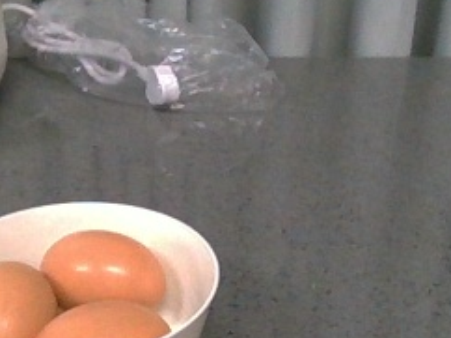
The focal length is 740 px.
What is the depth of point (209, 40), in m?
0.618
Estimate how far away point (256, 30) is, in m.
0.738
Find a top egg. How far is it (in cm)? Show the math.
Pixel: (94, 264)
Opposite edges: (41, 269), (161, 267)
Apparent size = √((161 - 41)² + (269 - 267)²) = 120 px
Real size ≈ 5.1 cm
Depth = focal length × real size / apparent size = 740 × 5.1 / 120 = 31.4 cm
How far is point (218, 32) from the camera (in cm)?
63.8
